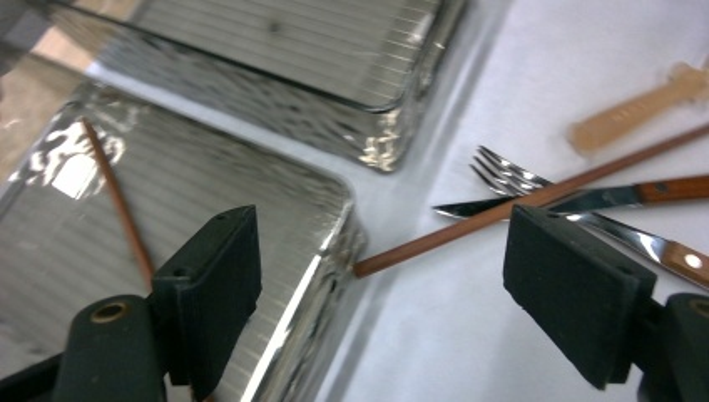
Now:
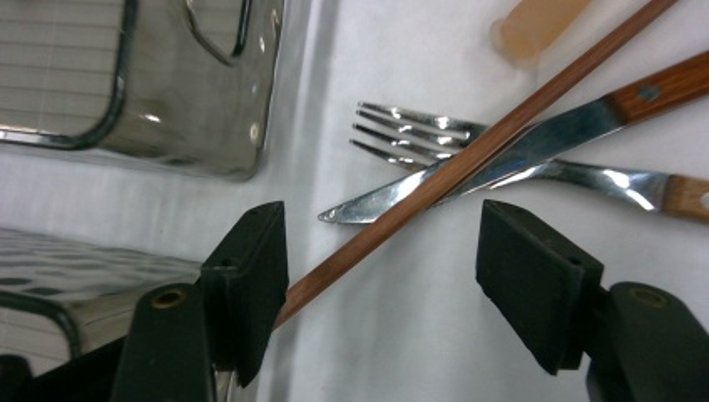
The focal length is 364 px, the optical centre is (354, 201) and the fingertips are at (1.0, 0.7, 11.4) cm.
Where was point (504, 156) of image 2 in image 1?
[559, 204]
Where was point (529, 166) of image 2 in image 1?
[575, 213]
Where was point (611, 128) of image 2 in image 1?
[634, 202]
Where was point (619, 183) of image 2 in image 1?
[635, 237]
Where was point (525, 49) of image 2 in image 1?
[588, 144]
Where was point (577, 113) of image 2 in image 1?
[613, 189]
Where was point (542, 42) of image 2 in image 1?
[599, 143]
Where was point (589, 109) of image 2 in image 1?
[621, 189]
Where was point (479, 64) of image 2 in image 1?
[555, 146]
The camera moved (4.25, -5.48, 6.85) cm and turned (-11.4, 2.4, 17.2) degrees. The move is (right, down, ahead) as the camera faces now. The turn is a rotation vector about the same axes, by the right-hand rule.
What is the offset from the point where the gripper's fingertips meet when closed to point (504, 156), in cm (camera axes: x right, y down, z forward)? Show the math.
Same point in image 1: (559, 204)
Lens distortion: small
With the camera's turn undone = (559, 204) rotated by (11.4, -2.4, -17.2) degrees = (527, 73)
Parallax in y = 73 − 156 = -83 px
Pixels from centre = 73 − 201 = -128 px
Depth = (focal length × move down − pixels from centre × move ahead) ÷ parallax = (364 × (-5.48) − (-128) × 6.85) ÷ (-83) = (-1994.72 − (-876.8)) ÷ (-83) = -1117.92 ÷ (-83) = 13.5 cm
Right of the camera = (x − centre x) × depth ÷ focal length = (504 − 354) × 13.5 ÷ 364 = 5.6 cm
Down from the camera = (y − centre y) × depth ÷ focal length = (156 − 201) × 13.5 ÷ 364 = -1.7 cm
From the fingertips = (right, down, depth) − fingertips = (5.6, -1.7, 13.5) − (1.0, 0.7, 11.4) = (4.6, -2.4, 2.1) cm
Is that point where the fingertips would close? no
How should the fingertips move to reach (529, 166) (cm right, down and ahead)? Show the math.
Same point in image 1: (575, 213)
Lens distortion: small
With the camera's turn undone = (575, 213) rotated by (11.4, -2.4, -17.2) degrees = (544, 77)
Parallax in y = 77 − 166 = -89 px
Pixels from centre = 77 − 201 = -124 px
Depth = (focal length × move down − pixels from centre × move ahead) ÷ parallax = (364 × (-5.48) − (-124) × 6.85) ÷ (-89) = (-1994.72 − (-849.4)) ÷ (-89) = -1145.32 ÷ (-89) = 12.9 cm
Right of the camera = (x − centre x) × depth ÷ focal length = (529 − 354) × 12.9 ÷ 364 = 6.2 cm
Down from the camera = (y − centre y) × depth ÷ focal length = (166 − 201) × 12.9 ÷ 364 = -1.2 cm
From the fingertips = (right, down, depth) − fingertips = (6.2, -1.2, 12.9) − (1.0, 0.7, 11.4) = (5.2, -1.9, 1.5) cm
Is that point where the fingertips would close? no
